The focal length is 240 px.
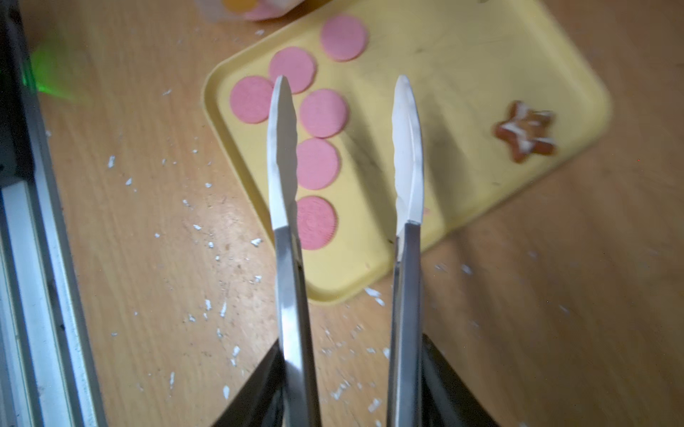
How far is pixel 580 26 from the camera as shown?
22.6cm

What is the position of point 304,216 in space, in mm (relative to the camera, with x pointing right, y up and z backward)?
(-35, -4, -202)

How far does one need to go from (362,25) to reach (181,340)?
305mm

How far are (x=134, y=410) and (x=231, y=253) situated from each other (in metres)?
0.135

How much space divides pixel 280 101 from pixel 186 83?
176mm

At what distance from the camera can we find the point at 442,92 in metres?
0.219

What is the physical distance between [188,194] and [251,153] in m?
0.066

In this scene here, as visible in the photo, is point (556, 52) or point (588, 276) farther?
point (556, 52)

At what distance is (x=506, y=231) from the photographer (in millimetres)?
203

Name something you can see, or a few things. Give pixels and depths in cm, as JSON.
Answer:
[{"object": "tray", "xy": [462, 74], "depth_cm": 22.1}]

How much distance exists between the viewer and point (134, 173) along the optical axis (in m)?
0.215

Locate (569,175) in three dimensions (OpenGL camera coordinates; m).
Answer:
(0.194, 0.029, -0.208)

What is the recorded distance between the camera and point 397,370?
0.234ft

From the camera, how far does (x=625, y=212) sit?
0.203 meters

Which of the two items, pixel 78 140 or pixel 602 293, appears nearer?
pixel 602 293

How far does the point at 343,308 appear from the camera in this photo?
7.74 inches

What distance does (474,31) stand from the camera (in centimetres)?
22.6
